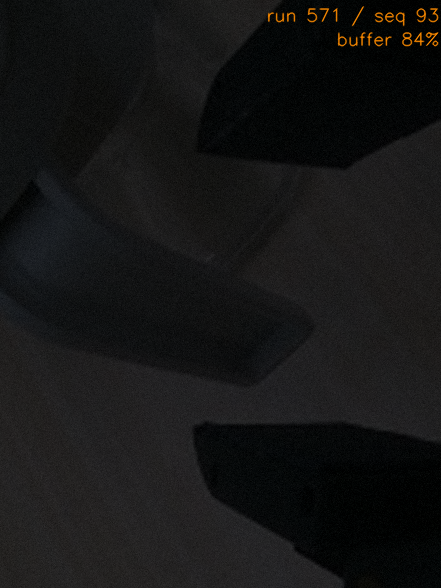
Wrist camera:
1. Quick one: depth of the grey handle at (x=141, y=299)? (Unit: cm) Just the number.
12.7
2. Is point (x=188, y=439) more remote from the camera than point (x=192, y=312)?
yes
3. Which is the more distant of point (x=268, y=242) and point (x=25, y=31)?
point (x=268, y=242)
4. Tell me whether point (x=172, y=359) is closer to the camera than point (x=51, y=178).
no
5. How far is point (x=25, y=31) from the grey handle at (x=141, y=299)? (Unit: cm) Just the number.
4.9
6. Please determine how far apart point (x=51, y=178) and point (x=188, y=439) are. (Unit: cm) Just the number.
10.5
